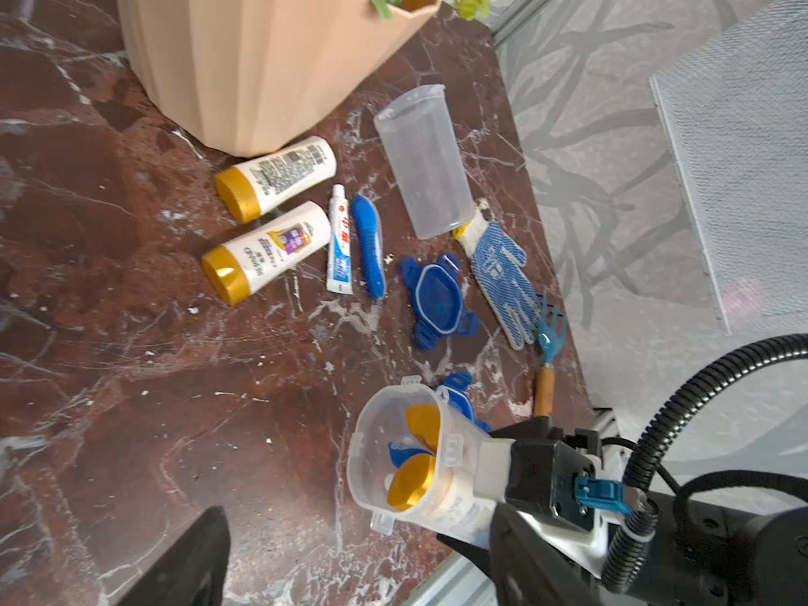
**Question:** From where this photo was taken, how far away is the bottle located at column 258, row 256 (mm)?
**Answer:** Around 292mm.

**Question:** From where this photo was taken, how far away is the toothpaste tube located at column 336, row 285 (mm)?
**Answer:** Around 356mm.

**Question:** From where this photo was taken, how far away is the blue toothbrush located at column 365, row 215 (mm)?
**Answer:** Around 385mm.

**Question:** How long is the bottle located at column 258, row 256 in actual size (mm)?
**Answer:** Around 120mm.

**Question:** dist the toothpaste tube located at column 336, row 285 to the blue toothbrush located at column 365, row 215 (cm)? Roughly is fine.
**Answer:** Around 8cm.

